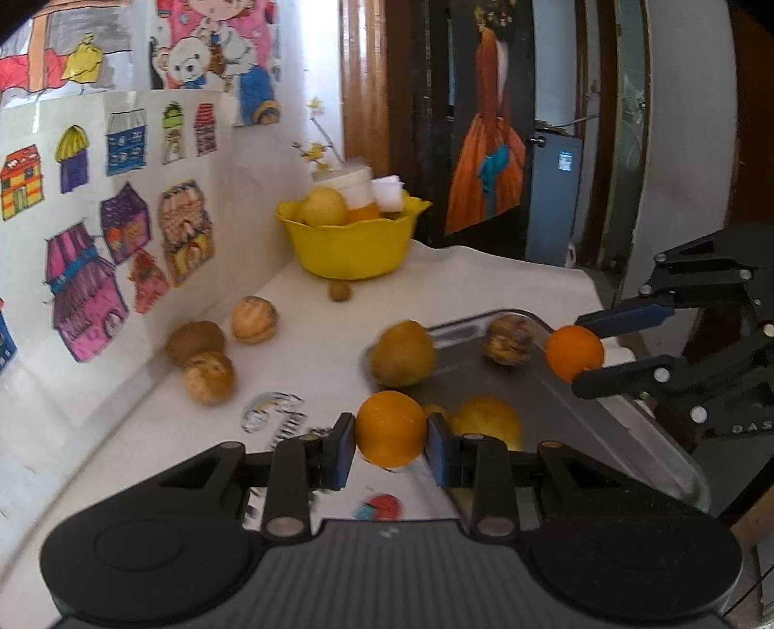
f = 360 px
Input: Moving straight at a fixed speed, which of the yellowish pear-like fruit at (404,353) or the small nut at (340,292) would take the camera fewer seconds to touch?
Output: the yellowish pear-like fruit
Input: Project the centers of the small nut at (340,292) and the yellow fruit at (489,421) onto the image's horizontal axis. Which end of the resulting interval, left or right, comes from the yellow fruit at (489,421)?
Output: right
Input: If the small nut at (340,292) and the yellowish pear-like fruit at (404,353) were towed in a line straight toward the camera, would the yellowish pear-like fruit at (404,353) be in front?
Output: yes
